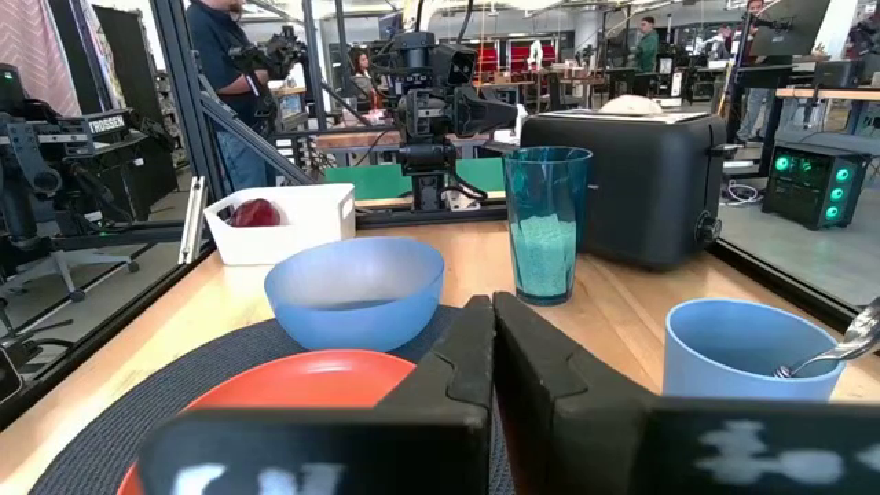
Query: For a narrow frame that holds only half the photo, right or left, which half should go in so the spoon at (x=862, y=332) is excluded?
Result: Left.
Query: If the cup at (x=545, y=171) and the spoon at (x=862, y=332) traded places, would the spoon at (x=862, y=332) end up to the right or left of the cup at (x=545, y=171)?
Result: Left.
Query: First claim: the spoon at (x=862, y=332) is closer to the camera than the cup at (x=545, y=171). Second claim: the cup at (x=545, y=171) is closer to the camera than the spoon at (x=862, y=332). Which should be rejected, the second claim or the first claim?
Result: The second claim.
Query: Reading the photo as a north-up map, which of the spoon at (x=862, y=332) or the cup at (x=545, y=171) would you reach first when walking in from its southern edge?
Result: The spoon.
